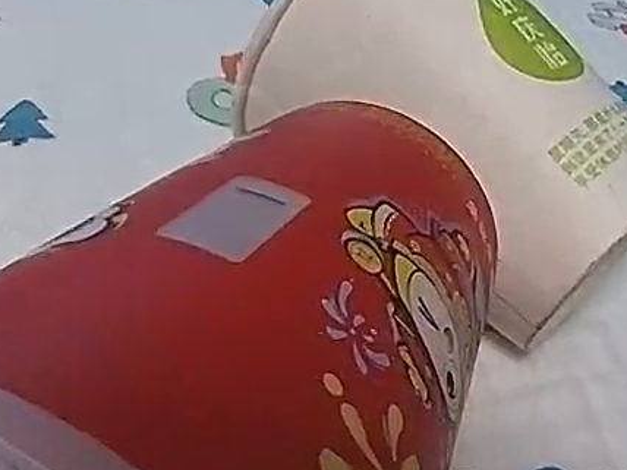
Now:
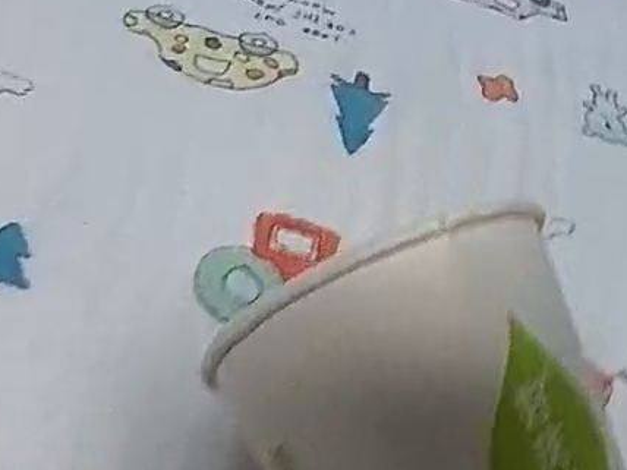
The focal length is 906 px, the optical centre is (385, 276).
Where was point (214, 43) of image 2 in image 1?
out of view
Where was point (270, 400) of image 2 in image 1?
[304, 74]
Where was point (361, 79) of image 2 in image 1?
out of view
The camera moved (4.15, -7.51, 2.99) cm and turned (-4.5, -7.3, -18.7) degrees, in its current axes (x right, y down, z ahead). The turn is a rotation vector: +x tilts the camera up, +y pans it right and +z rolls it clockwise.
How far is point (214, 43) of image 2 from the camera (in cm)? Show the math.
In image 1: out of view, so can't triangulate
Depth by eye ≈ 24.9 cm
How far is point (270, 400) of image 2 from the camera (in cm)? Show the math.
In image 1: (304, 74)
Lens distortion: small
Without the rotation = (304, 74) rotated by (4.5, 7.3, 18.7) degrees = (500, 2)
Shift in y = 2 - 400 = -398 px
Pixels from centre = 2 - 276 = -274 px
Depth = (focal length · move down - pixels from centre · move ahead) / shift = (906 · (-7.51) - (-274) · 2.99) / (-398) = (-6804.06 - (-819.26)) / (-398) = -5984.8 / (-398) = 15.0 cm
